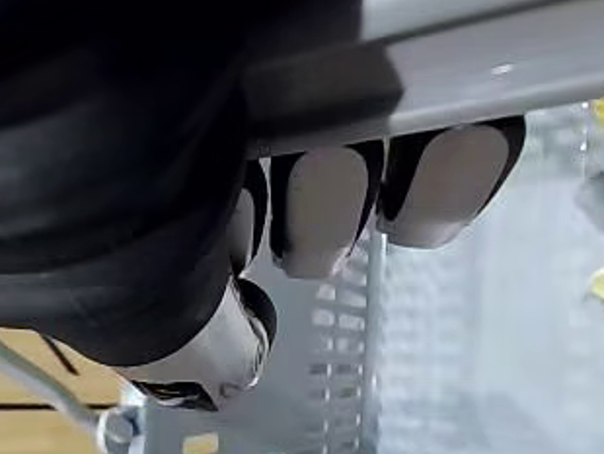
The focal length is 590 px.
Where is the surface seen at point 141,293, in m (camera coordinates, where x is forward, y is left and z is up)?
(0.068, 0.019, -0.008)

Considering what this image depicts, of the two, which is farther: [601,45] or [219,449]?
[219,449]

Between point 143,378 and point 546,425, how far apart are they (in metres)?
0.276

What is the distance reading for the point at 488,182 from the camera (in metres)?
0.102

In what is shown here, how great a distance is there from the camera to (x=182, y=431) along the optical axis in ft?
0.653

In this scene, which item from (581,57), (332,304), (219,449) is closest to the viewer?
(581,57)

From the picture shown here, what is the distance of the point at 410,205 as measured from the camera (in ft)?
0.342

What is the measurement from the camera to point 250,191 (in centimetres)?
8.8

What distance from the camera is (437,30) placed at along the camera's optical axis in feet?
0.237

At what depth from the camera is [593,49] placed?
73 millimetres

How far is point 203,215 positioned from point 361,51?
26 millimetres

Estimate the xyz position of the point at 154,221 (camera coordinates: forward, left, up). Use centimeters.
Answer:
(6.3, 1.6, 0.1)

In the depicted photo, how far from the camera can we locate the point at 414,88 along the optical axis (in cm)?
7.8

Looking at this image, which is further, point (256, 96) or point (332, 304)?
point (332, 304)

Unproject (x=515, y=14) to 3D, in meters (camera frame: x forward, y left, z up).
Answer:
(0.071, -0.022, 0.021)

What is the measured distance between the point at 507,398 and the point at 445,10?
282mm

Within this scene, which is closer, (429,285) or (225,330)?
(225,330)

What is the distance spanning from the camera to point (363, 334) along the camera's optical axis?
0.337m

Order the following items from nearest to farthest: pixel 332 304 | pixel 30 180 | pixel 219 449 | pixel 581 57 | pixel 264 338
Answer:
pixel 30 180
pixel 581 57
pixel 264 338
pixel 219 449
pixel 332 304

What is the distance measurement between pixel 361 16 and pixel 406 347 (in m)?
0.283

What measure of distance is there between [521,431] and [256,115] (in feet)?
0.949

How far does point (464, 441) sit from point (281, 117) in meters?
0.289

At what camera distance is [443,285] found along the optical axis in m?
0.334
